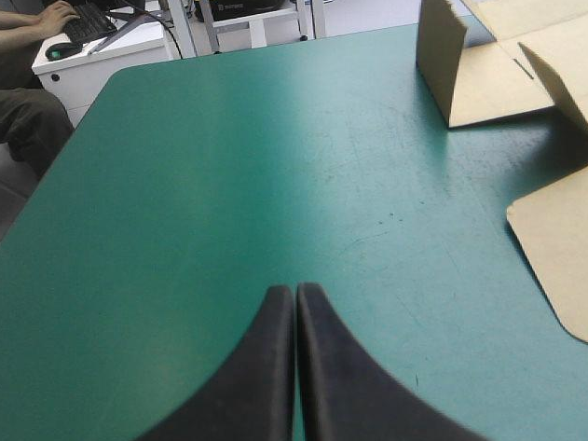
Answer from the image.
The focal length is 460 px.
### Which is farther out, the spot at pixel <566, 246> or the box at <473, 75>?
Options: the spot at pixel <566, 246> | the box at <473, 75>
the box at <473, 75>

### At what distance from the camera does the spot at pixel <464, 106> appear?
Options: 39.0 in | 17.2 in | 25.9 in
17.2 in

### Along the viewing direction, how far away is the spot at pixel <512, 205>?
Options: 1.4 in | 2.9 in | 12.9 in | 6.1 in
12.9 in

### Is the spot at pixel <115, 29> less than 90 in from the camera?
Options: No | Yes
Yes

### Give me the direct distance from the spot at pixel <566, 375> to the box at <473, 75>.
Options: 13.1 in | 23.0 in
13.1 in

